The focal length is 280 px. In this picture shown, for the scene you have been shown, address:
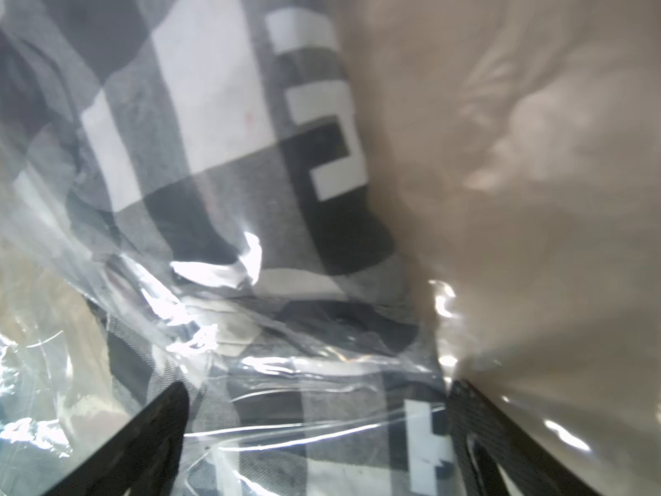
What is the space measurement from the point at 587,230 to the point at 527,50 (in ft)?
0.147

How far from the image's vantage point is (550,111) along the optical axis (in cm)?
7.1

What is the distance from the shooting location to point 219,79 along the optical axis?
61 mm

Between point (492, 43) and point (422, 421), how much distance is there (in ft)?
0.362

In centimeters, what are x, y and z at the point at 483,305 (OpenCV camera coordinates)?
(4.9, 1.7, 9.2)

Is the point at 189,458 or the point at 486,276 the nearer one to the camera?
the point at 486,276

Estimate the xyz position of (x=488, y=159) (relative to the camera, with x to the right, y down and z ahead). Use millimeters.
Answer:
(43, -23, 79)

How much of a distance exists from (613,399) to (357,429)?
8.0 centimetres

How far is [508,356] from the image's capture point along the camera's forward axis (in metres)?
0.092

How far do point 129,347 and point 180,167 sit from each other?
5.12 inches

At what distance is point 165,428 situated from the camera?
0.264 ft

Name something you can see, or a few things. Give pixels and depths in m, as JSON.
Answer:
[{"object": "checked shirt", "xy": [204, 108], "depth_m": 0.065}]

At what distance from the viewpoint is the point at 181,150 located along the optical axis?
0.071 metres

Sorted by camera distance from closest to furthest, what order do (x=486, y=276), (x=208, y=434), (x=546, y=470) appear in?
(x=546, y=470) → (x=486, y=276) → (x=208, y=434)

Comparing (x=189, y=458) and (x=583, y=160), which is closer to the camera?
(x=583, y=160)

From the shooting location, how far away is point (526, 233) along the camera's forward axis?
81mm

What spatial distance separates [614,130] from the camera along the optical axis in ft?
0.220

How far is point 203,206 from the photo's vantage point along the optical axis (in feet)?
0.254
